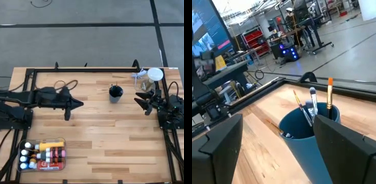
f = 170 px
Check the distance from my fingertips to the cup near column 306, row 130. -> roughly 17.9 cm
